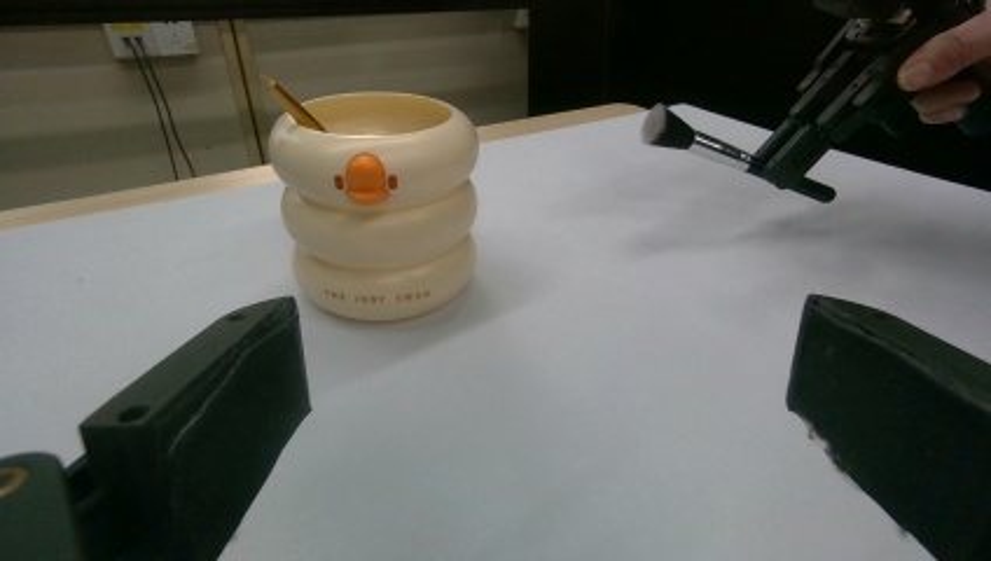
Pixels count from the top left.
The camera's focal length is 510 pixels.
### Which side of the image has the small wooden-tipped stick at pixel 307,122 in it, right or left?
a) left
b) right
a) left

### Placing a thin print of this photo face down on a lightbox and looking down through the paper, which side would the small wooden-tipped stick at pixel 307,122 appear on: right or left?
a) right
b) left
a) right

